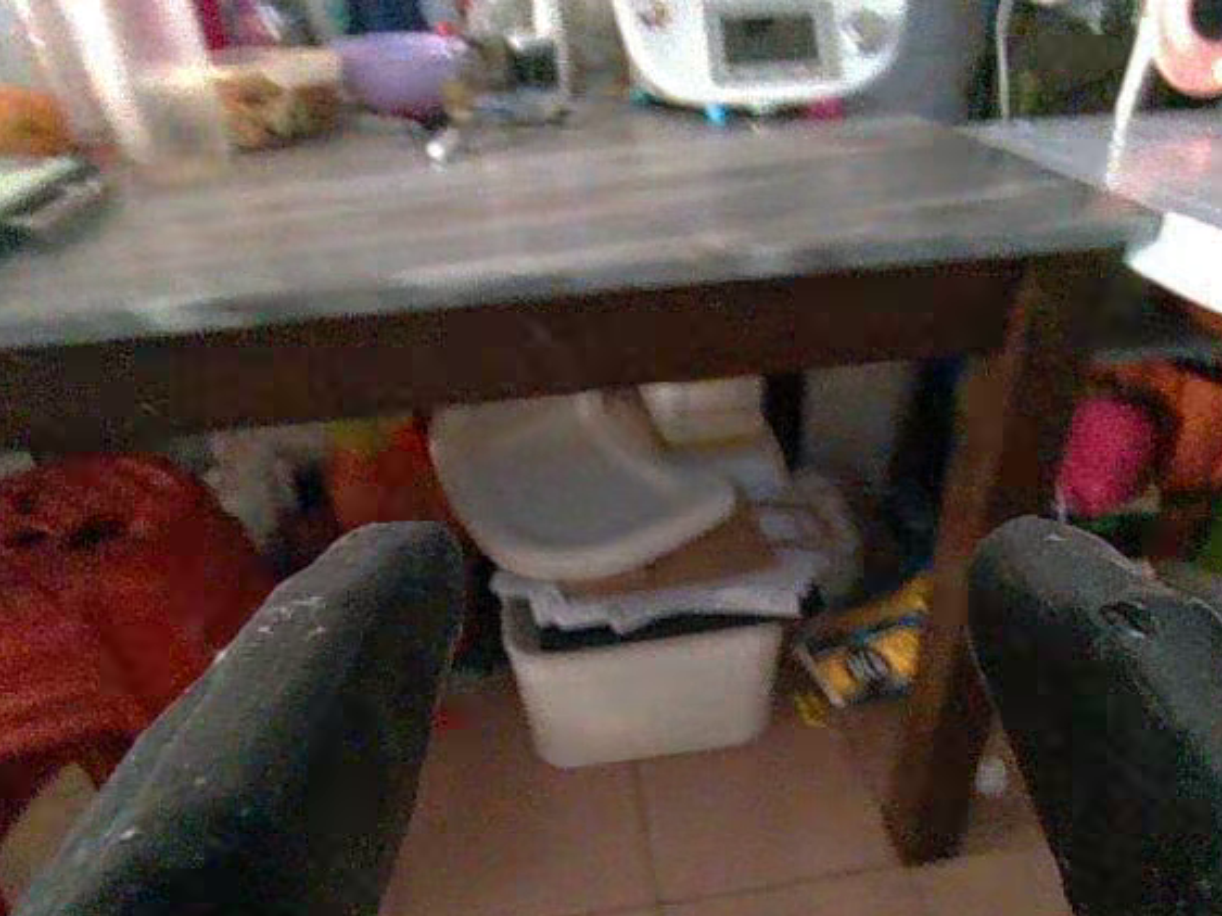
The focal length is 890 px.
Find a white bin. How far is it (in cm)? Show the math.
Pixel: (639, 700)
Edge pixels: (520, 683), (769, 702)
Size in pixels = sqrt((769 - 520)^2 + (702 - 683)^2) = 250 px
Actual size: about 29.0 cm
Depth = focal length * actual size / size in pixels = 890 * 29.0 / 250 = 103.2 cm
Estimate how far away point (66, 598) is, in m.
0.706
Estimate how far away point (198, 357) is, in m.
0.484
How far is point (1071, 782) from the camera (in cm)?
7.8
